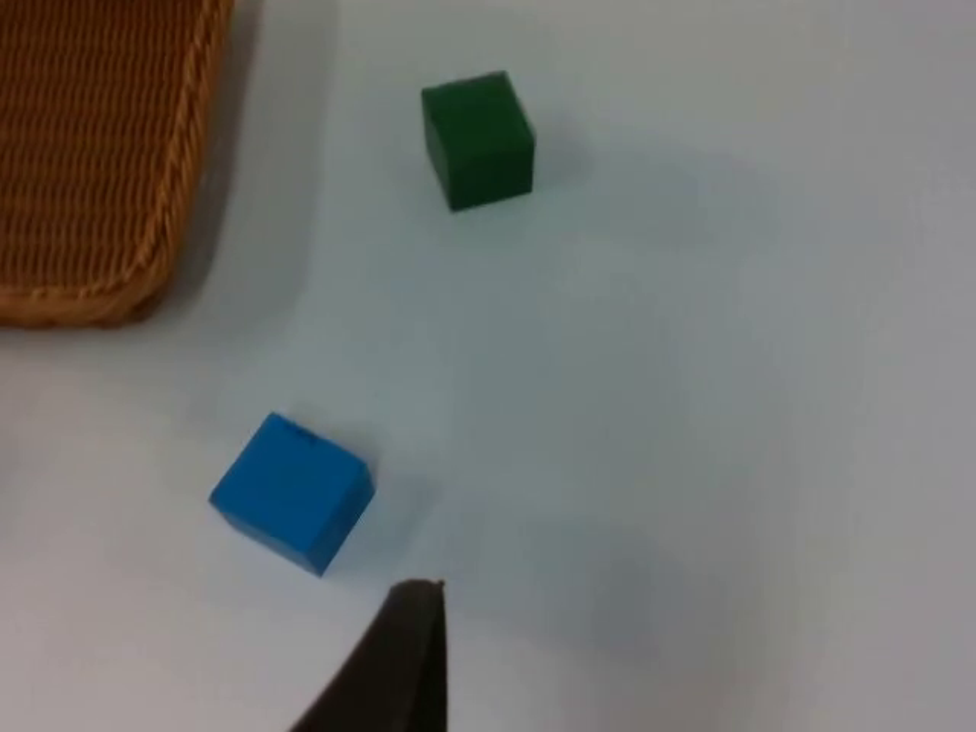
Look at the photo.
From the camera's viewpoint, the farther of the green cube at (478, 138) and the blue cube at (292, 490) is the green cube.
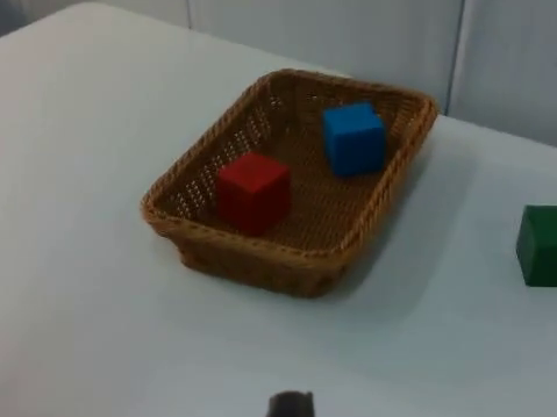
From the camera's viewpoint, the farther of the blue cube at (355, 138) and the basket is the blue cube.
